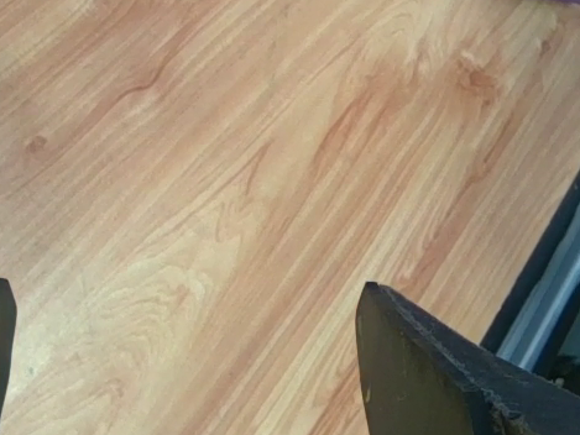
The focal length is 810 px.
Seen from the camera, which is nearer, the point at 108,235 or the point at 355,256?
the point at 108,235

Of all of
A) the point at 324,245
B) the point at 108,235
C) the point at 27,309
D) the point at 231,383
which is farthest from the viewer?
the point at 324,245

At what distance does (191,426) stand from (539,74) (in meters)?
0.340

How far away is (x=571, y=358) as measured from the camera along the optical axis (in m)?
0.533

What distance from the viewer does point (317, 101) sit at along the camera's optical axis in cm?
40.3

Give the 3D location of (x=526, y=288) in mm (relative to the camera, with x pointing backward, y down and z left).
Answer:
(-527, 44, -146)

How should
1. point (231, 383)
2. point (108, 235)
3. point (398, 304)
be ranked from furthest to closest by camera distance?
1. point (231, 383)
2. point (108, 235)
3. point (398, 304)

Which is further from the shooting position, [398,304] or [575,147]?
[575,147]

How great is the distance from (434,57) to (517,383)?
388 millimetres

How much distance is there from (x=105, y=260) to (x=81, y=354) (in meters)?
0.038

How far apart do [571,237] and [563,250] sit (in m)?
0.014

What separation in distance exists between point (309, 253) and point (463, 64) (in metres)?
0.169

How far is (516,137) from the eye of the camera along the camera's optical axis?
1.711 feet

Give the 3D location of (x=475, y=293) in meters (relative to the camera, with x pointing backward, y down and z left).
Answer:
(-0.487, 0.044, -0.106)

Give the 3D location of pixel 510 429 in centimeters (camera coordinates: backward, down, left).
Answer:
(-8.5, 2.2, -2.2)

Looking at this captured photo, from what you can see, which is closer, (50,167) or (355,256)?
(50,167)

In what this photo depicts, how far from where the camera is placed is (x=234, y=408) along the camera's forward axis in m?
0.360

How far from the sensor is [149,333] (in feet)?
1.083

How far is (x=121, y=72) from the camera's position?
326mm

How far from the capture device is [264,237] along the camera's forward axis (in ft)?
1.233

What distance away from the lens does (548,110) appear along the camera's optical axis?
0.550 m

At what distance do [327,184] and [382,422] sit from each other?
0.910 ft

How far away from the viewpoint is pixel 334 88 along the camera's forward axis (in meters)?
0.412
